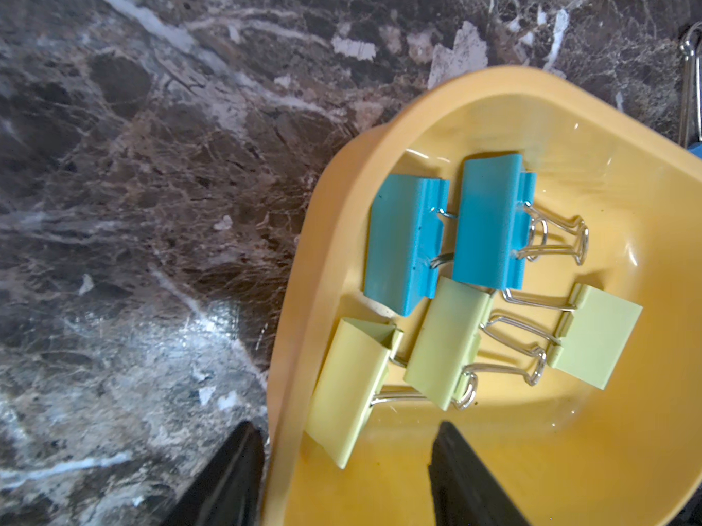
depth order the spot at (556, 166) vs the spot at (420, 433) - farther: the spot at (420, 433)
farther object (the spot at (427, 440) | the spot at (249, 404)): the spot at (427, 440)
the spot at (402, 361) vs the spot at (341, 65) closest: the spot at (341, 65)
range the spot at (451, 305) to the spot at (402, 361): 36 millimeters
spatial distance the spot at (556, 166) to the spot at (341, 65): 99 millimeters
